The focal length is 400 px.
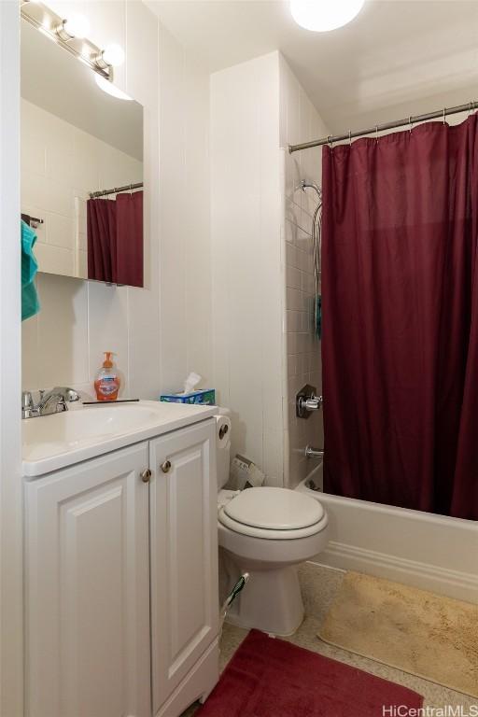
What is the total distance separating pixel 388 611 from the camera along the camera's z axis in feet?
5.32

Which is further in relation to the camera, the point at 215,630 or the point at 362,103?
the point at 362,103

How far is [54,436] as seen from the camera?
1.05 meters

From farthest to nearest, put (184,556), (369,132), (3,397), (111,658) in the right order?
(369,132), (184,556), (111,658), (3,397)

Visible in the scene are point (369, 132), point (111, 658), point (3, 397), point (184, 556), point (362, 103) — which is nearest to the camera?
point (3, 397)

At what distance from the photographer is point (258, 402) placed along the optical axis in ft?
6.71

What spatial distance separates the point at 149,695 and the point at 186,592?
0.23 meters

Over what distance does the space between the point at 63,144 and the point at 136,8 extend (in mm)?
792

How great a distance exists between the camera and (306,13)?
151cm

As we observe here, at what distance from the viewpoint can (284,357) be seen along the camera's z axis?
1986 millimetres

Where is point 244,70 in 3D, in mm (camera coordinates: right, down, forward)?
(26, -1455, 2037)

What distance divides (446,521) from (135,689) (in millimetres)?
1409

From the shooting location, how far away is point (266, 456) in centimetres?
203

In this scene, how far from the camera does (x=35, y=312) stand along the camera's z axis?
2.93ft

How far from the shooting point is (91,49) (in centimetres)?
135

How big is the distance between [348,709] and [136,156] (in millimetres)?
1994

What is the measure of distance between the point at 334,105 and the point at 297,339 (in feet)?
4.88

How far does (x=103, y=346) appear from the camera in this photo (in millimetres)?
1444

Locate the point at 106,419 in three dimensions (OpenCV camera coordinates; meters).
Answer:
(-0.42, 0.19, 1.28)

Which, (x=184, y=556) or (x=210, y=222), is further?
(x=210, y=222)

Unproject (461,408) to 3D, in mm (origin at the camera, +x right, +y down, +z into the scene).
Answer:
(1010, 227, 1829)

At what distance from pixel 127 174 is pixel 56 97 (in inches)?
12.6

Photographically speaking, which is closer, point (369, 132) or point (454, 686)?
point (454, 686)
